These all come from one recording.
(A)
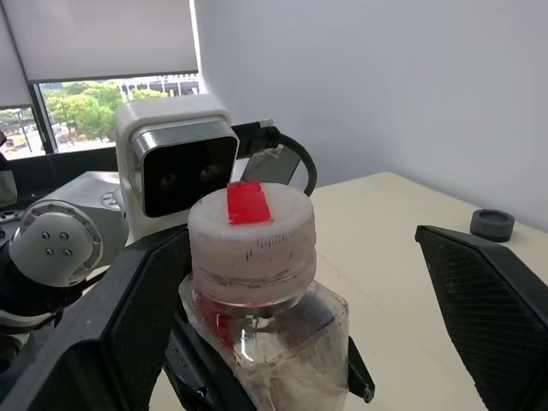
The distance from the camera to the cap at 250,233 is 8.8 centimetres.
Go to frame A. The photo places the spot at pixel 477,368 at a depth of 7.3 centimetres.
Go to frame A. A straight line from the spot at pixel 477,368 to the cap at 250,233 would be 5.9 centimetres long.
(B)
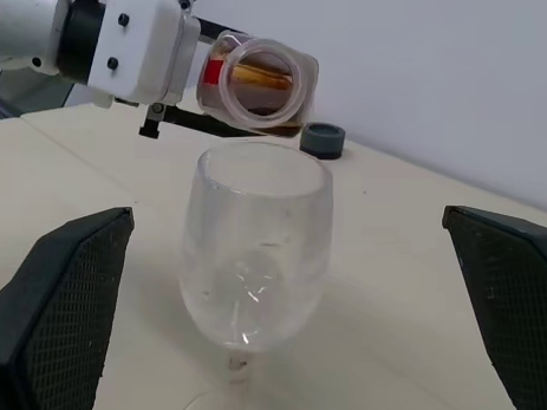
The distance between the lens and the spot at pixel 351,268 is 43.5 centimetres.
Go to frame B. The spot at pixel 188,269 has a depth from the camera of 20.6 centimetres.
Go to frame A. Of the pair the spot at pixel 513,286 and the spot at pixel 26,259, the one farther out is the spot at pixel 26,259.
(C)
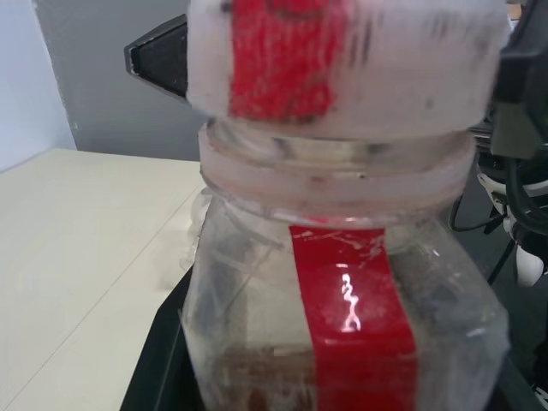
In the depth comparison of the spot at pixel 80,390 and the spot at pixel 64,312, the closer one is the spot at pixel 80,390.
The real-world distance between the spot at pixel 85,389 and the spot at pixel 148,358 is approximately 26.9 centimetres.
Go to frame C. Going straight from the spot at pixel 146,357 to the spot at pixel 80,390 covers 27.0 centimetres.
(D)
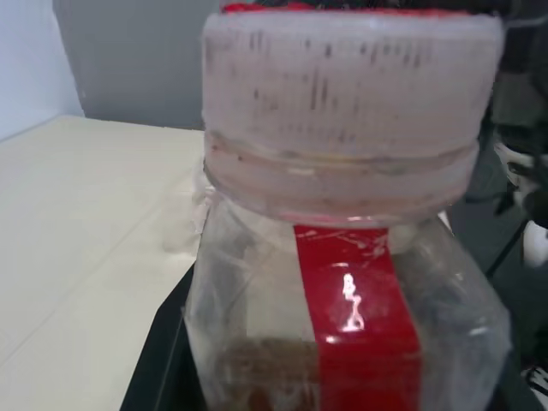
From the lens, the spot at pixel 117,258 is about 36.7 centimetres away.
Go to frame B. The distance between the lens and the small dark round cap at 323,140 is 64.6 centimetres.
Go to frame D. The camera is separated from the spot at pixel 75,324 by 29.4 centimetres.
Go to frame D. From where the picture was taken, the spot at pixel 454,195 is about 6.9 centimetres away.
